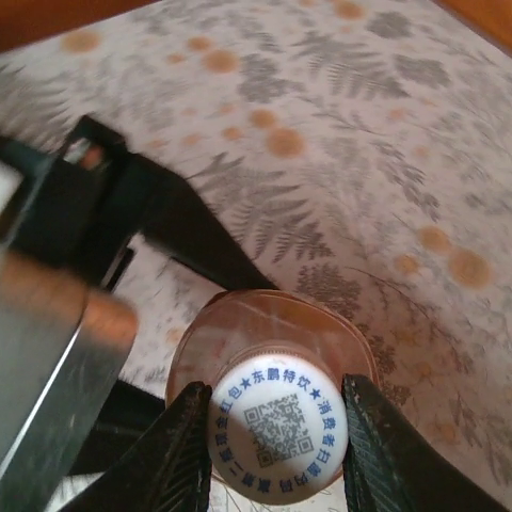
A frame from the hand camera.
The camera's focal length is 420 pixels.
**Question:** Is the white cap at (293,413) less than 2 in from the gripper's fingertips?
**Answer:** Yes

